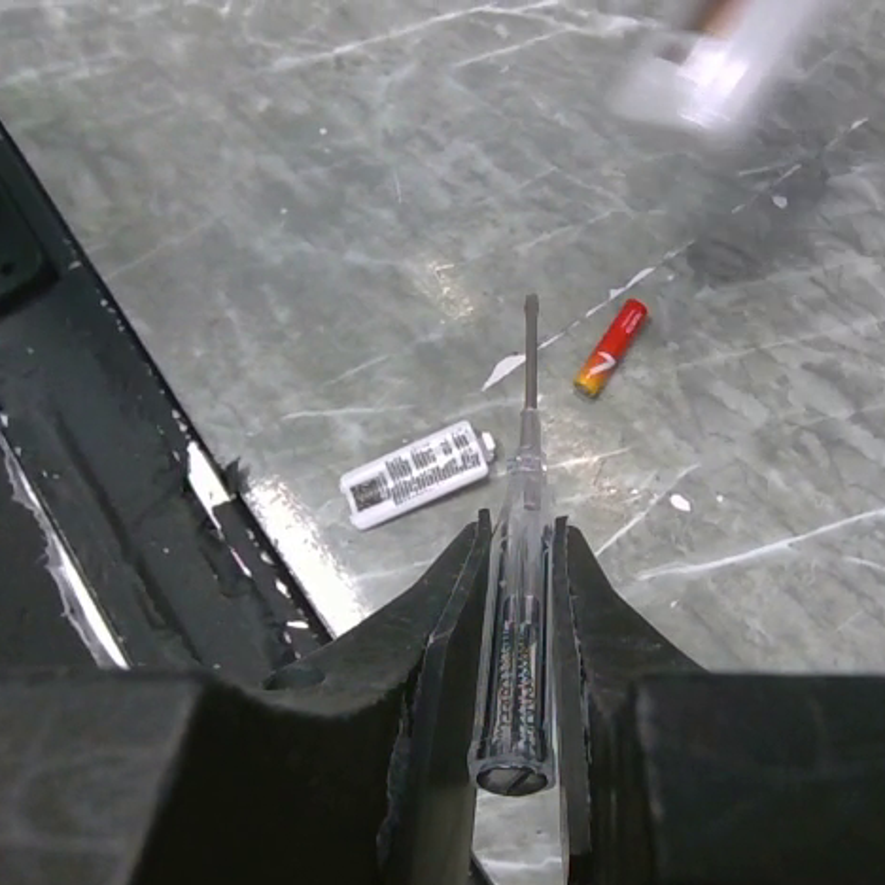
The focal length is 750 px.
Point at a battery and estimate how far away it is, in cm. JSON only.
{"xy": [611, 345], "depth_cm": 29.6}
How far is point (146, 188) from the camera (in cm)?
33.5
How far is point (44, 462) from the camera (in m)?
0.295
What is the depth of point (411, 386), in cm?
30.2
